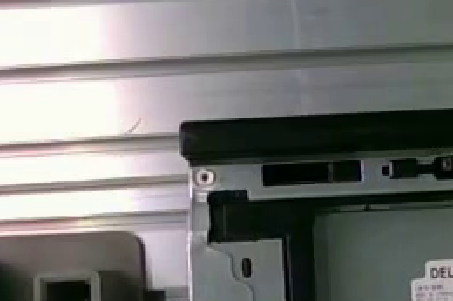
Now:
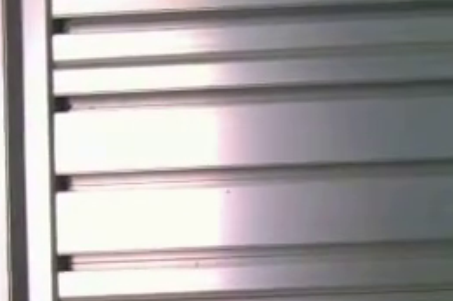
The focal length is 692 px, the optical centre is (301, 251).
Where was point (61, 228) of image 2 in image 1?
out of view
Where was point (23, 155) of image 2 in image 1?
out of view
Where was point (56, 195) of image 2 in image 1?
out of view
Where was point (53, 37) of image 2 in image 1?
out of view
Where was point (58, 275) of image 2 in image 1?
out of view
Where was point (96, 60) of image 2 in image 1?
out of view
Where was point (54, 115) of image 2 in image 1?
out of view
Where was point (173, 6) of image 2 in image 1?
out of view
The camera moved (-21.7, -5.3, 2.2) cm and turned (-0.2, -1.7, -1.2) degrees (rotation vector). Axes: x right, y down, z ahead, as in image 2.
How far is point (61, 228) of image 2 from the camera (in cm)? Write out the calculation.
Match in image 1: out of view, so can't triangulate
Depth by eye ≈ 34.2 cm
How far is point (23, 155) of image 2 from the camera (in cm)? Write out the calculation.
Match in image 1: out of view, so can't triangulate
Depth by eye ≈ 34.6 cm
